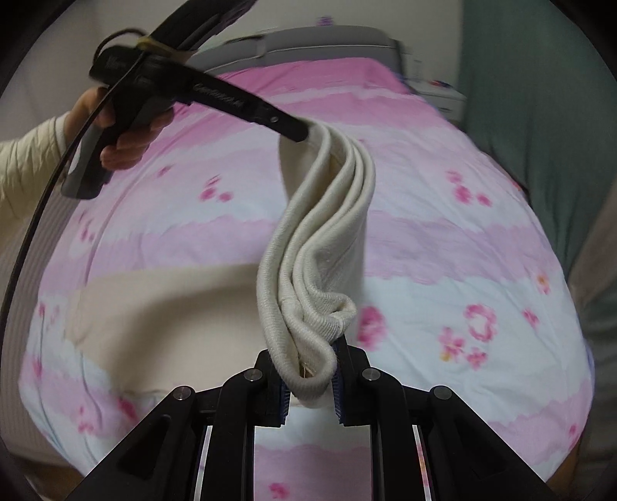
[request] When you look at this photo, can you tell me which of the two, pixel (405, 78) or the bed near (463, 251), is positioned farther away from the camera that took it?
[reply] Checking pixel (405, 78) against the bed near (463, 251), the farther from the camera turns out to be pixel (405, 78).
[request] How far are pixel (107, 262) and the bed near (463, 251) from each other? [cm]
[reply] Pixel (107, 262) and the bed near (463, 251) are 81.0 cm apart.
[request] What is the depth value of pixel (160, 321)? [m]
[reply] Pixel (160, 321) has a depth from the camera of 0.346 m.
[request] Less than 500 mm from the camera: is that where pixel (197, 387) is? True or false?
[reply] true
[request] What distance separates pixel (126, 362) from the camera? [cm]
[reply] Pixel (126, 362) has a depth from the camera of 30.7 cm.
